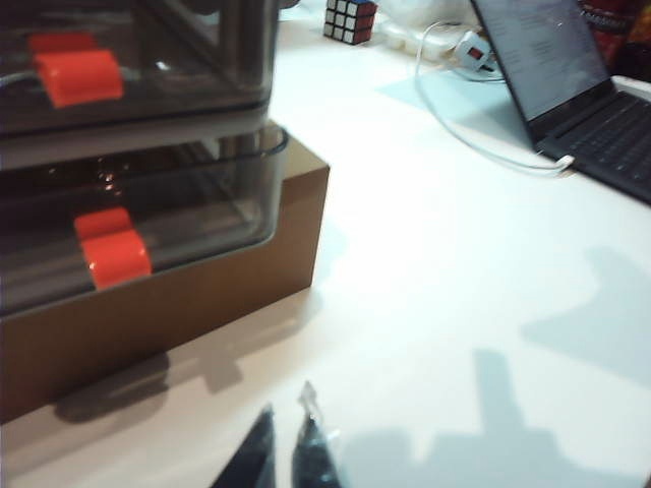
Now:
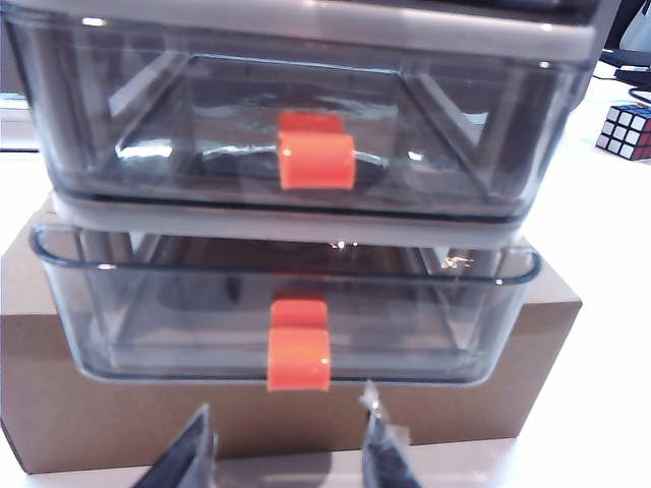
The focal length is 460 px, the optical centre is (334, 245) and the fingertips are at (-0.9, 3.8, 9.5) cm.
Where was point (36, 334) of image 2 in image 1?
out of view
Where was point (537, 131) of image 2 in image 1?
[261, 26]
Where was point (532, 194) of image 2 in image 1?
[269, 83]
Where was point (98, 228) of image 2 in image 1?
out of view
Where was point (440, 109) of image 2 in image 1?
[175, 14]
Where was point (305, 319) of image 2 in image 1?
[110, 225]
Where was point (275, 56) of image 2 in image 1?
out of view
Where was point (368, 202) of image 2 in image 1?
[135, 110]
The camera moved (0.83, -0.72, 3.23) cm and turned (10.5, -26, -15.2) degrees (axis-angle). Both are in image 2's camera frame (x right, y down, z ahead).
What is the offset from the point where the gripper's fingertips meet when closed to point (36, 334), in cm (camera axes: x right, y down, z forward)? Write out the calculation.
Same point in image 1: out of view, so can't triangulate
Depth by eye ~ 16.4 cm
Right of the camera = (x - centre x) * depth / focal length = (36 - 334) * 16.4 / 460 = -10.6 cm
Down from the camera = (y - centre y) * depth / focal length = (334 - 245) * 16.4 / 460 = 3.2 cm
From the fingertips = (right, down, depth) - fingertips = (-10.6, 3.2, 16.4) - (-0.9, 3.8, 9.5) = (-9.7, -0.6, 6.9) cm
Would closing now pinch that exact spot? no
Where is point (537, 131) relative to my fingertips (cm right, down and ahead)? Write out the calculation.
Same point in image 1: (261, 26)
Lens distortion: small, but there's too little parallax to triangulate reliably
Depth by eye ~ 11.3 cm
Right of the camera = (x - centre x) * depth / focal length = (537 - 334) * 11.3 / 460 = 5.0 cm
Down from the camera = (y - centre y) * depth / focal length = (131 - 245) * 11.3 / 460 = -2.8 cm
From the fingertips = (right, down, depth) - fingertips = (5.0, -2.8, 11.3) - (-0.9, 3.8, 9.5) = (5.9, -6.6, 1.8) cm
Would closing now pinch that exact spot? no
